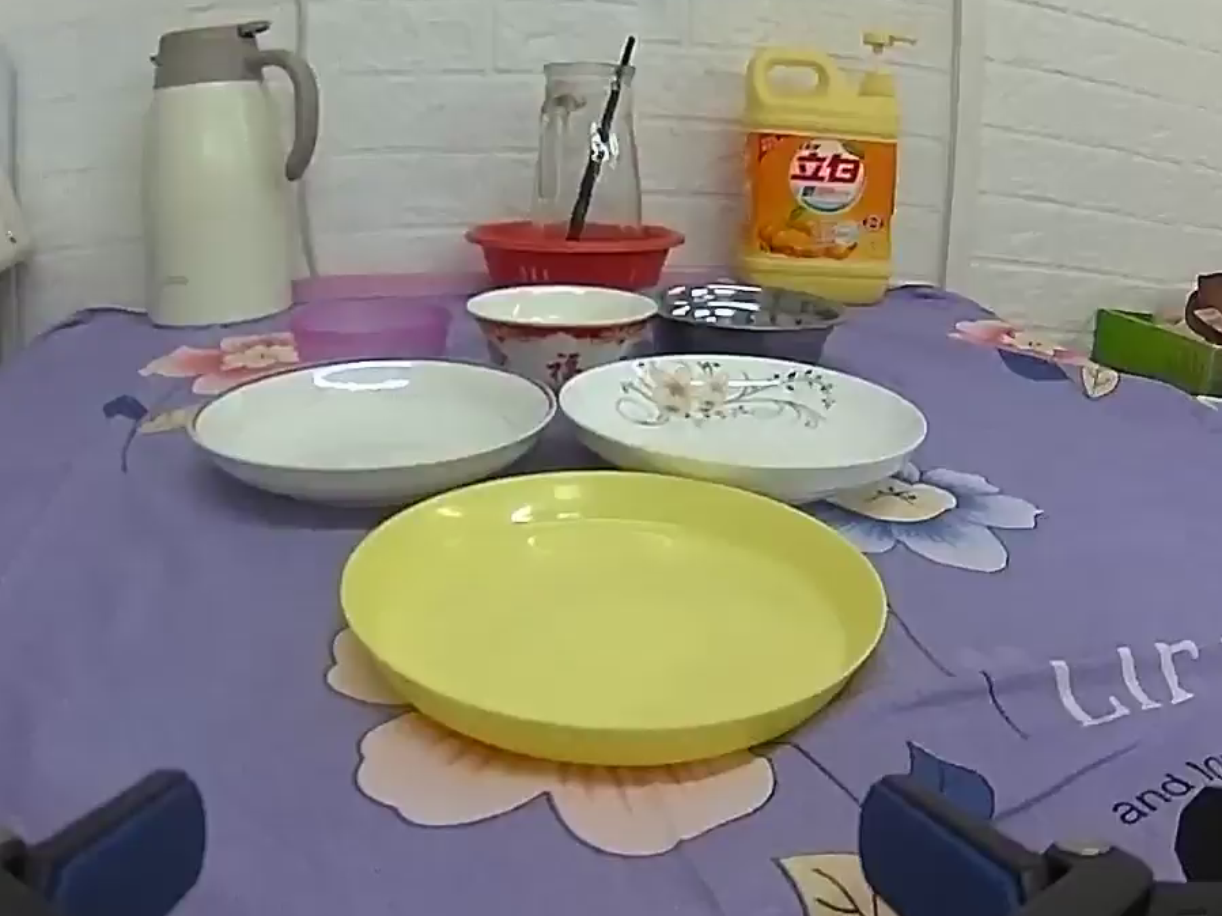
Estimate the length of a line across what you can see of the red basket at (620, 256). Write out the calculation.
True size ≈ 15.0 cm
Opposite edges: (481, 252), (666, 257)
Apparent size = sqrt((666 - 481)^2 + (257 - 252)^2) = 185 px
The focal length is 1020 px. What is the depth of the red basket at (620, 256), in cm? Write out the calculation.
Depth = focal length * true size / apparent size = 1020 * 15.0 / 185 = 82.7 cm
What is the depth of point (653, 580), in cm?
37.3
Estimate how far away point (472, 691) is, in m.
0.301
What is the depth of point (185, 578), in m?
0.373
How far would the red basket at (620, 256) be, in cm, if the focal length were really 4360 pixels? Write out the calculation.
Depth = focal length * true size / apparent size = 4360 * 15.0 / 185 = 353.5 cm
